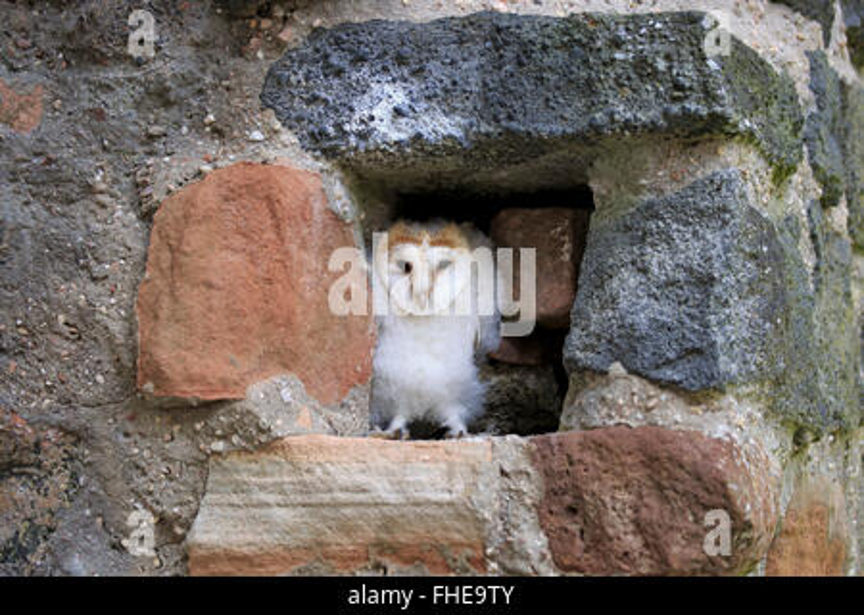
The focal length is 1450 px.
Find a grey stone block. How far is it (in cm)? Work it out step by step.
Location: (523, 93)
Edges: (262, 100), (792, 89)
Span in pixels = √((792 - 262)² + (100 - 89)²) = 530 px
Actual span ≈ 65.0 cm
Distance = focal length × actual span / span in pixels = 1450 × 65.0 / 530 = 177.8 cm
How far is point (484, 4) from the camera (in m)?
1.816
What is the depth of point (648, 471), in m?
1.651
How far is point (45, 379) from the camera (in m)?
1.746
